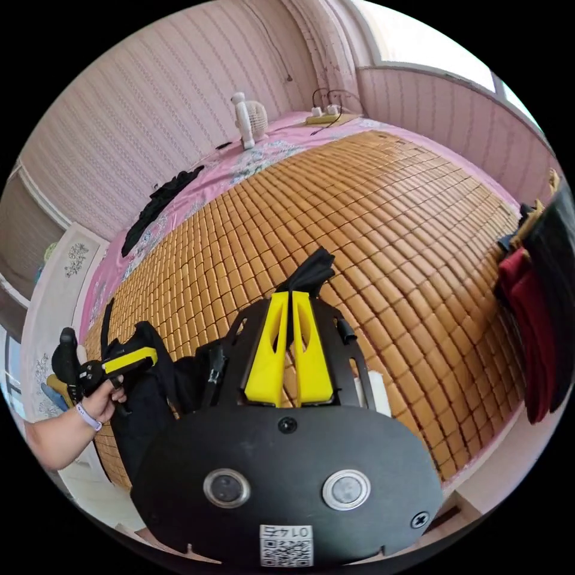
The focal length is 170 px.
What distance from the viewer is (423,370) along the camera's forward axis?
156mm

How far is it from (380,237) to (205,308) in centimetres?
34.9

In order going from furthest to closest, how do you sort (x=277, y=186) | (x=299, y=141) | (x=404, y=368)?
(x=299, y=141) → (x=277, y=186) → (x=404, y=368)

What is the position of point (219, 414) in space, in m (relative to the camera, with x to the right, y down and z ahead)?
(-0.023, 0.041, 0.045)

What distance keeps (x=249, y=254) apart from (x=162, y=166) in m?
1.576

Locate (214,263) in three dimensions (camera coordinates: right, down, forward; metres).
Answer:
(-0.166, -0.064, 0.348)

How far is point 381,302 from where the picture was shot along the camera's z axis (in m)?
0.212

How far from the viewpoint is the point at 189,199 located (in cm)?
61.2

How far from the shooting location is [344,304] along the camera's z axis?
22.9 centimetres

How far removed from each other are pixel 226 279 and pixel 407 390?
0.348 metres

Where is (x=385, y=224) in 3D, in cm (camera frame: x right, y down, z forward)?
(17.7, -12.4, 26.3)

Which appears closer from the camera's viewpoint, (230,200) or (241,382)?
(241,382)

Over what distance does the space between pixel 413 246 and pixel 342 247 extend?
0.409ft

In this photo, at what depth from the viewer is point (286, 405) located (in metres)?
0.190

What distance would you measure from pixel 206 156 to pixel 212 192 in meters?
0.872

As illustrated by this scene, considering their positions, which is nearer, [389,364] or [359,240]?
[389,364]

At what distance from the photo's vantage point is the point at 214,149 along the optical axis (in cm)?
99.3

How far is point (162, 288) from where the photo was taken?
0.387m

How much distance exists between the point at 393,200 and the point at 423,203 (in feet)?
0.225

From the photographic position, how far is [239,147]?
76.8cm

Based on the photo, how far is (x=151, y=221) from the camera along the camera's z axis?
2.356 ft

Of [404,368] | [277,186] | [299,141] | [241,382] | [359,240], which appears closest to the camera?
[241,382]

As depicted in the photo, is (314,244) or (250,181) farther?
(250,181)
